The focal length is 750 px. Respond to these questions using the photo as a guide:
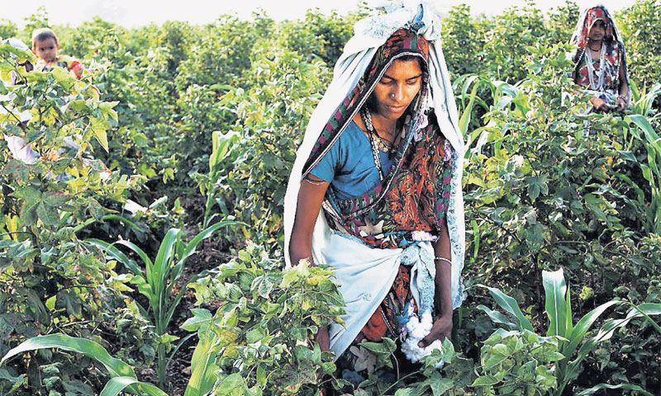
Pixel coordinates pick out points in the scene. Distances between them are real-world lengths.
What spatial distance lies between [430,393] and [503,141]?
148 cm

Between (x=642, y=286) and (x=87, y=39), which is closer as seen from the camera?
(x=642, y=286)

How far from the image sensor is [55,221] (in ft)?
7.27

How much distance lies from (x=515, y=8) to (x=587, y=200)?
176 inches

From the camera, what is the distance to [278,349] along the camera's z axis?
174cm

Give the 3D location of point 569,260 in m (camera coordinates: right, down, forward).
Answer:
(1.04, 0.27, 3.27)

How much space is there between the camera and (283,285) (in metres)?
1.74

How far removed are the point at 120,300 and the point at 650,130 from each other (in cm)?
274

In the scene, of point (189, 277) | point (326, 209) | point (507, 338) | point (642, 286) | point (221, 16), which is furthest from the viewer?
point (221, 16)

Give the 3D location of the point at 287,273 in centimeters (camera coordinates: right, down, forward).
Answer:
(-10, 18, 177)

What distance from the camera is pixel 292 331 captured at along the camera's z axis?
1827mm

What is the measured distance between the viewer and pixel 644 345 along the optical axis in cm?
287

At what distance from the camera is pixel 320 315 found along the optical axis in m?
1.85

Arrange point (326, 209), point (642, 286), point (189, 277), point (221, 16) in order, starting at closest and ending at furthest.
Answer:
1. point (326, 209)
2. point (642, 286)
3. point (189, 277)
4. point (221, 16)

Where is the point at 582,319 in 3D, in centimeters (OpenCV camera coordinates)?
(85, 41, 255)

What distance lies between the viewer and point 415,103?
86.0 inches

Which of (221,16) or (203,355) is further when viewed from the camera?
(221,16)

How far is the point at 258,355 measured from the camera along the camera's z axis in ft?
5.88

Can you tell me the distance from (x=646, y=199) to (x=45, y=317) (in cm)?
367

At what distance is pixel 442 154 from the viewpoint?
2271 mm

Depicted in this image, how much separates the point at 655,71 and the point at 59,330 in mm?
5190

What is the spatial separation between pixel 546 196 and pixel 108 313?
1.83m

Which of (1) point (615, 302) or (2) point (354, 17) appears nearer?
(1) point (615, 302)
